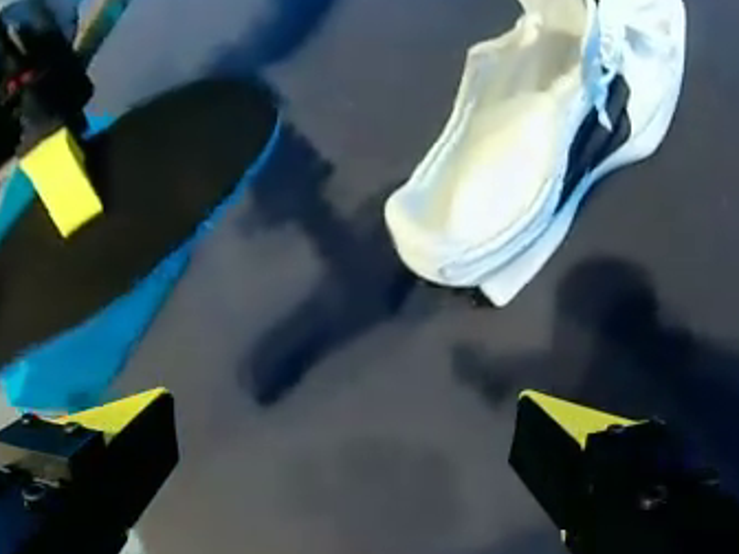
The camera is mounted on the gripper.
Is it more than 40 centimeters from the camera to the insole near column 97, row 238? Format: JSON
Answer:
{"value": false}
Pixel column 320, row 249 — depth (centimeters)? Format: JSON
Answer:
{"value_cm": 42}
Pixel column 289, row 260: less than 18 centimeters from camera? Format: JSON
Answer:
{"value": false}
